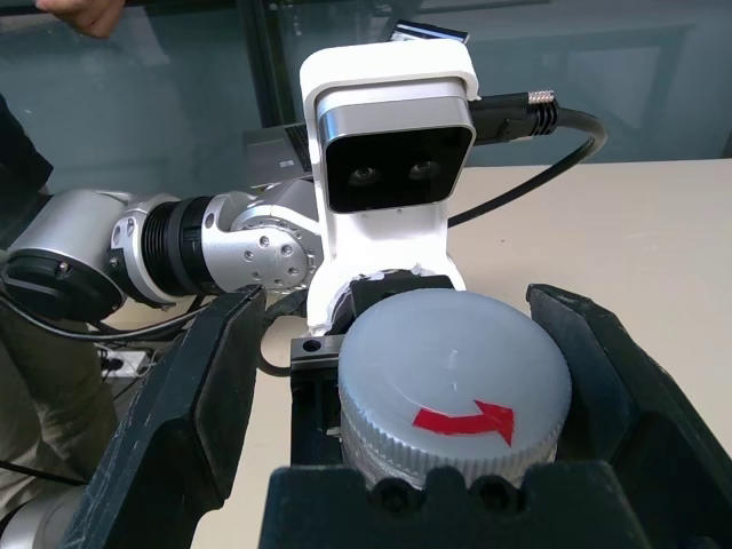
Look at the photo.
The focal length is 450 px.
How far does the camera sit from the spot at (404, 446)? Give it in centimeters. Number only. 8.9
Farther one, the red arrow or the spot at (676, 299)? spot at (676, 299)
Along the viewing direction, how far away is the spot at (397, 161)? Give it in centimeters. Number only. 15.2
